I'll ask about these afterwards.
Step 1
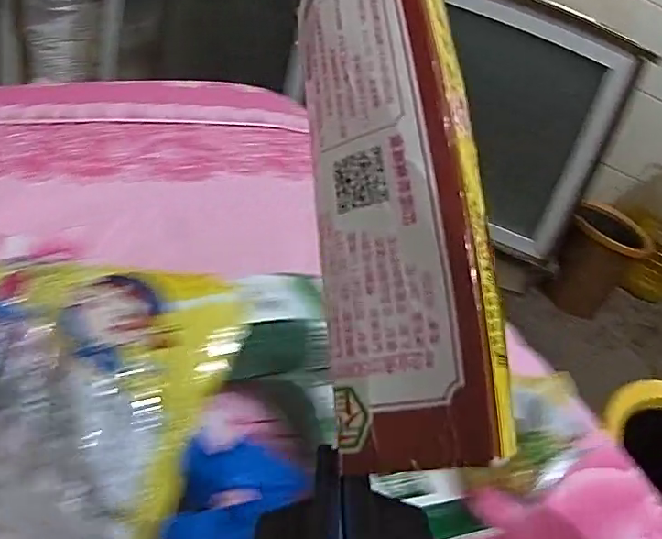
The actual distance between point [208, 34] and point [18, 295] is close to 1289 mm.
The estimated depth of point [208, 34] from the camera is 1359 mm.
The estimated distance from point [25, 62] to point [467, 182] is 1888 mm.
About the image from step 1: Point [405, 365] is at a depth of 100 mm.
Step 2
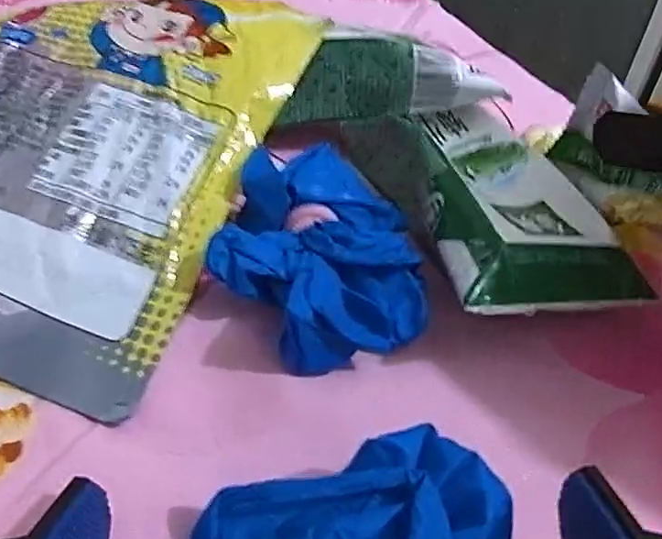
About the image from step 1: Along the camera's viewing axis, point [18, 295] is 246 mm out.
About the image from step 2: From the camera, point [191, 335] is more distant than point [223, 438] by 22 mm.
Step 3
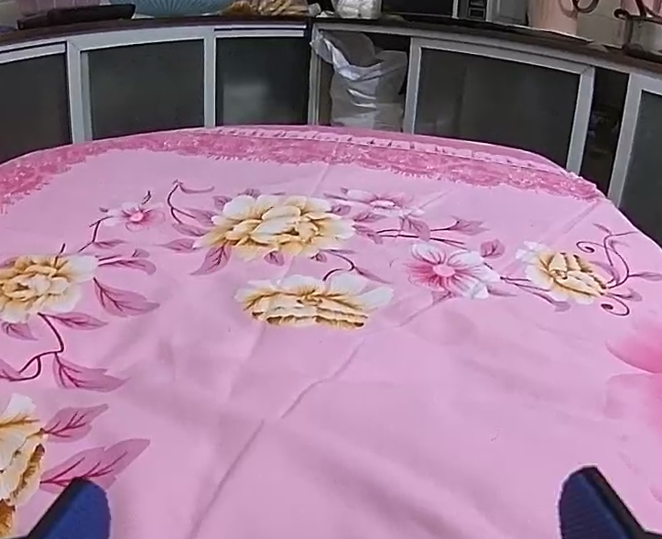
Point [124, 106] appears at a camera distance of 1541 mm.
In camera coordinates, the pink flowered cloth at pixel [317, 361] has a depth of 302 mm.
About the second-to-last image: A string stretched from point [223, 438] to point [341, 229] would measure 65 mm.
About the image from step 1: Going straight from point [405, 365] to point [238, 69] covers 1421 mm.
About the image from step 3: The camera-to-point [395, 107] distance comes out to 1868 mm.
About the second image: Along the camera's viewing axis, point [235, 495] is 104 mm out.
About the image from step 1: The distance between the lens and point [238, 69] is 1389 mm.
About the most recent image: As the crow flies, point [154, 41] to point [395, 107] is 829 mm.
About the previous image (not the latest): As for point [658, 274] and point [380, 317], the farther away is point [658, 274].
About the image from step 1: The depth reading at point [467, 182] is 102 mm.
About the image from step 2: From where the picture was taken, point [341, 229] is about 157 mm away.
